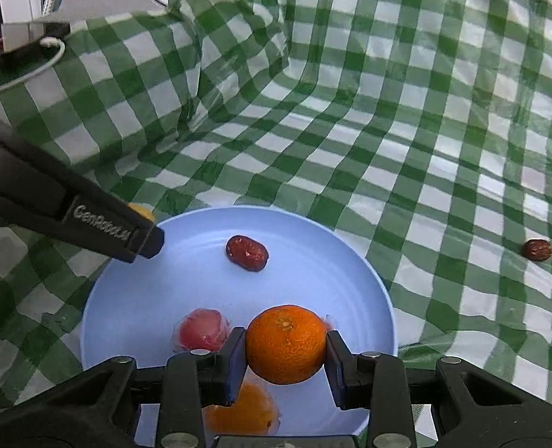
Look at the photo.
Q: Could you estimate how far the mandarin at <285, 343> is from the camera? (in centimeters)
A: 12.5 cm.
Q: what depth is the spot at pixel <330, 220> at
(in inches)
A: 12.1 in.
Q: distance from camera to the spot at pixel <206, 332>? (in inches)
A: 7.7 in.
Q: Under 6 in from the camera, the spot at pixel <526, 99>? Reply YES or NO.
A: NO.
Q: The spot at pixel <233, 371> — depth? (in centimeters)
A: 10.2 cm.
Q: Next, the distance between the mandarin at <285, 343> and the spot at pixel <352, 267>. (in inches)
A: 5.3 in.
